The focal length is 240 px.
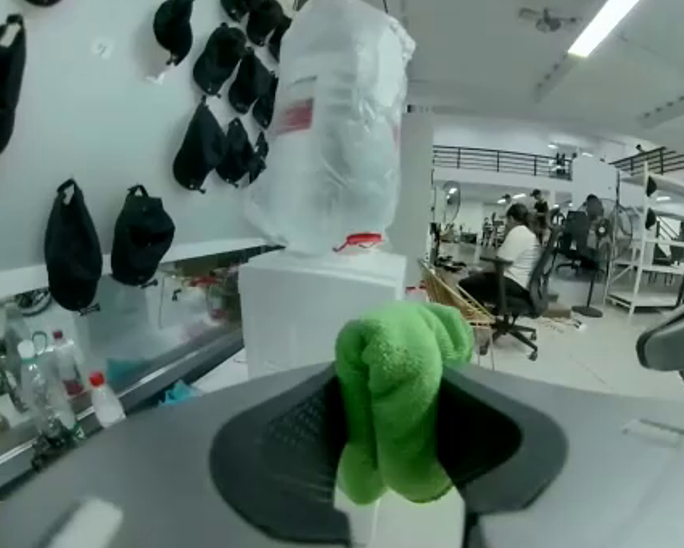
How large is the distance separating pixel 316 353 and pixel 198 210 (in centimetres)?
66.7

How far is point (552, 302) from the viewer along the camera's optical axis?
2.241 meters

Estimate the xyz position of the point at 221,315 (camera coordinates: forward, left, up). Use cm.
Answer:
(112.9, 57.2, -20.1)

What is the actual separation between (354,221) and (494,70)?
127.83 inches

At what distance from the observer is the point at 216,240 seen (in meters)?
0.873

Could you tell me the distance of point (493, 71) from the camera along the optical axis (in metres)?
1.934

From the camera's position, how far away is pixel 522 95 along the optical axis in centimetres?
222.4

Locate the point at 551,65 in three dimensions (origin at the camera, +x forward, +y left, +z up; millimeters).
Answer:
(1458, -2235, 2266)

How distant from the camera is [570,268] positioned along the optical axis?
9.008 feet

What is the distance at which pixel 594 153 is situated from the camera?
251.1 cm

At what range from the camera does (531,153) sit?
3219 millimetres

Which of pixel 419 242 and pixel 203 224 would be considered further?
pixel 419 242

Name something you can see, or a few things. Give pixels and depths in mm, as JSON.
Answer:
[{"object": "green cloth", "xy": [395, 394], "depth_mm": 86}]

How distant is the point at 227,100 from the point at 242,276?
2.441ft

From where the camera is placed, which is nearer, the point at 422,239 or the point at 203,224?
the point at 203,224

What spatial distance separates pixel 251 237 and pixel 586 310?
3.556 metres

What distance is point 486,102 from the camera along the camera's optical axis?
8.687 ft

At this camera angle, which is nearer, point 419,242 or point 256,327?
point 256,327
